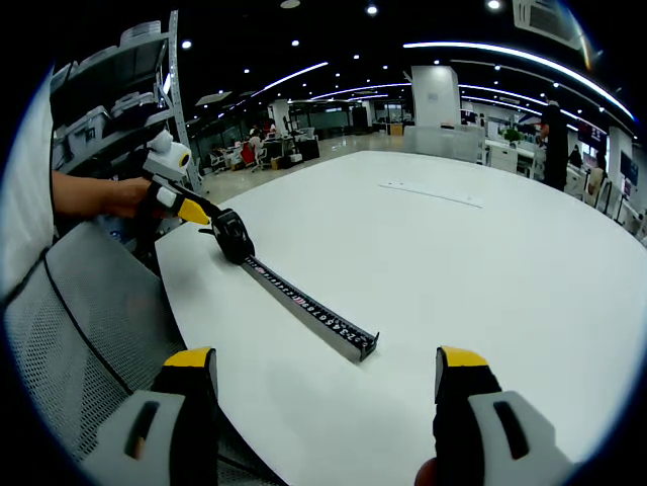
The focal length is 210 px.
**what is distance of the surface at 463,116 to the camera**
394.9 centimetres

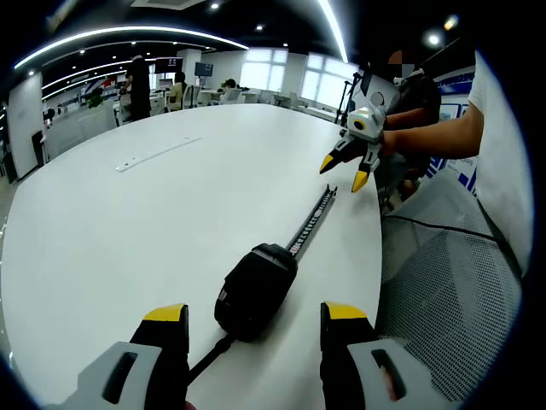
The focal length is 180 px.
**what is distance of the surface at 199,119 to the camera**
76.1 centimetres

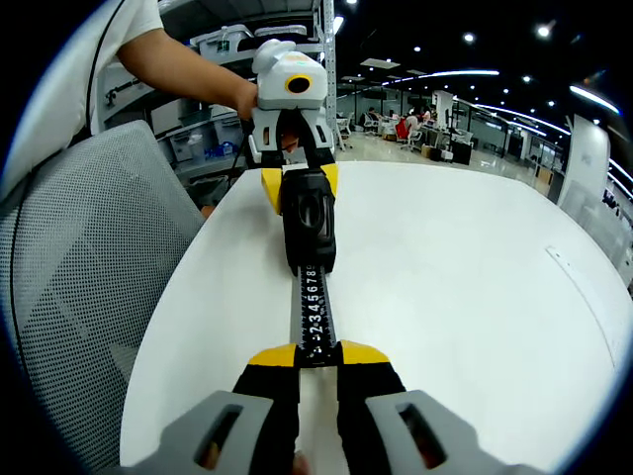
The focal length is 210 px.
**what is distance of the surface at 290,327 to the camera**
14.9 centimetres

